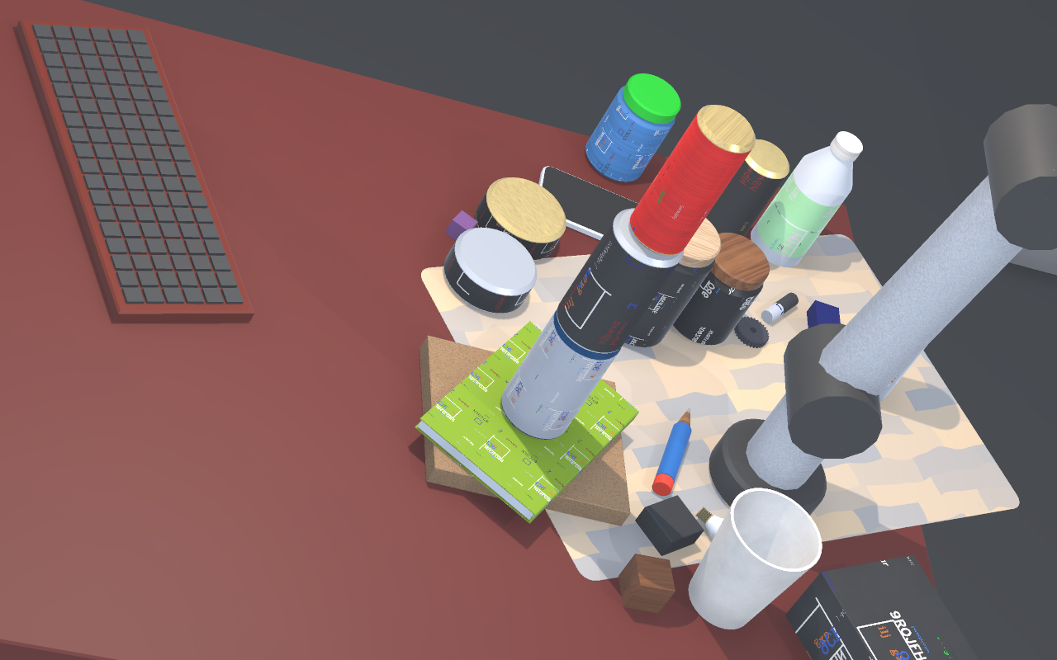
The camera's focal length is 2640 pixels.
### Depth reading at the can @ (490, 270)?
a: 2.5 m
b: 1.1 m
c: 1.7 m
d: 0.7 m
a

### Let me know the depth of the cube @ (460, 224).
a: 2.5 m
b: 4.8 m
a

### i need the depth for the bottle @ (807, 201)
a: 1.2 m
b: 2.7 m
b

